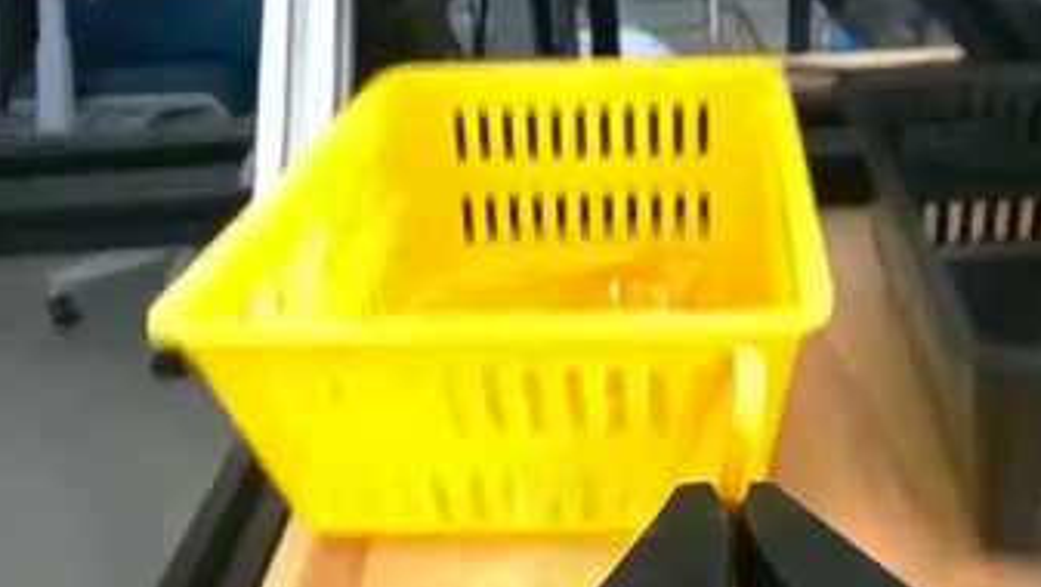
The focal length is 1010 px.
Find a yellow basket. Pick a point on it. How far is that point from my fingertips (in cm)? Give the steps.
Where the fingertips would meet: pixel (750, 539), depth ≈ 10.9 cm
Yellow basket: pixel (489, 325), depth ≈ 16.2 cm
Ahead = object depth − fingertip depth = 16.2 − 10.9 = 5.3 cm
Right of the fingertips ≈ -3.7 cm
Down from the fingertips ≈ -2.5 cm
Straight-line distance = √(ahead² + right² + down²) = √(5.3² + (-3.7)² + (-2.5)²) = 6.9 cm
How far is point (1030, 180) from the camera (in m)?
0.29
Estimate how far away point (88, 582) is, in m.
1.45
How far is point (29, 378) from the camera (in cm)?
195.6
